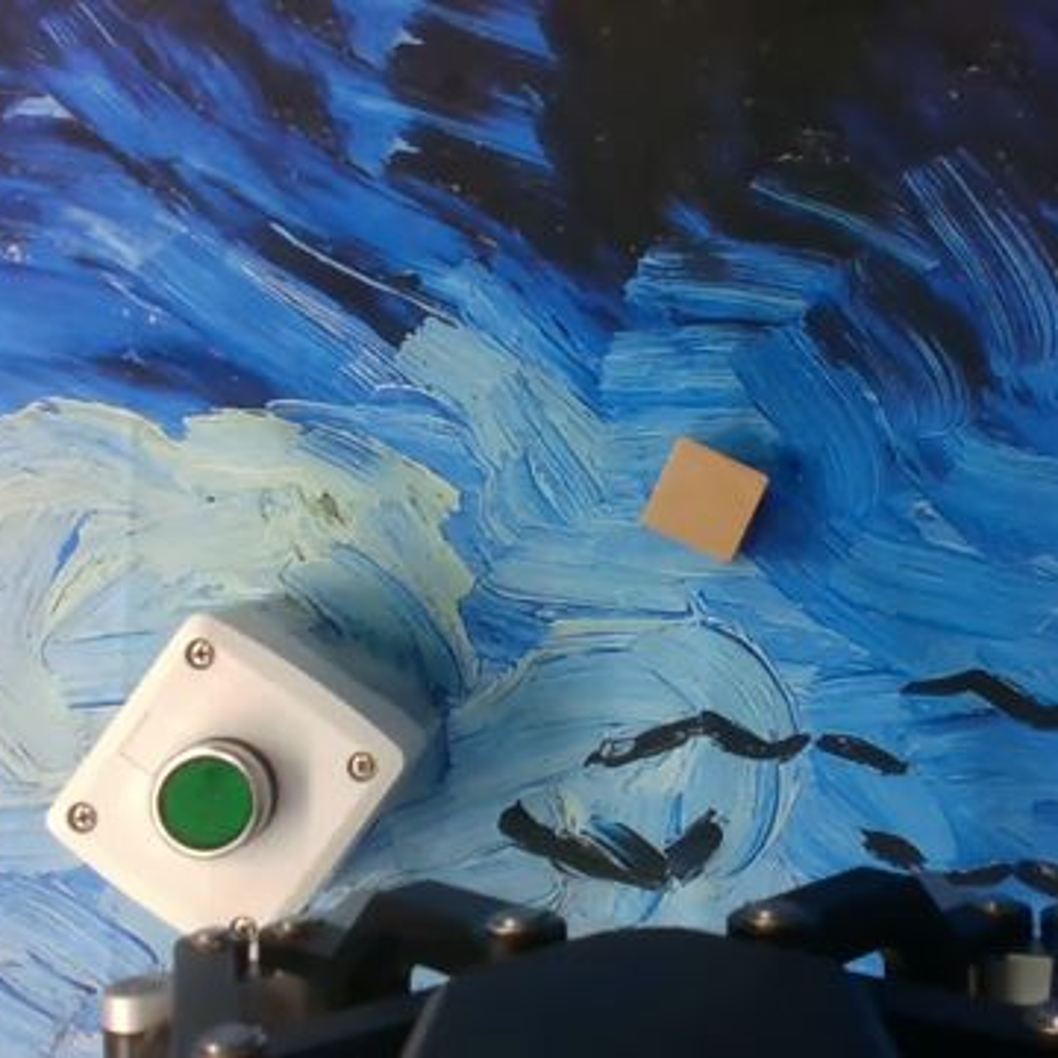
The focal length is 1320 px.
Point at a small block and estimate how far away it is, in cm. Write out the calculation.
Position in the image: (709, 489)
Opposite edges: (659, 479), (750, 521)
Size in the image = √((750 − 659)² + (521 − 479)²) = 100 px
Physical size ≈ 3.0 cm
Depth = focal length × physical size / size in the image = 1320 × 3.0 / 100 = 39.6 cm
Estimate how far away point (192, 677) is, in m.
0.35
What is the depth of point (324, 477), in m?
0.42
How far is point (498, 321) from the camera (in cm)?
42.4
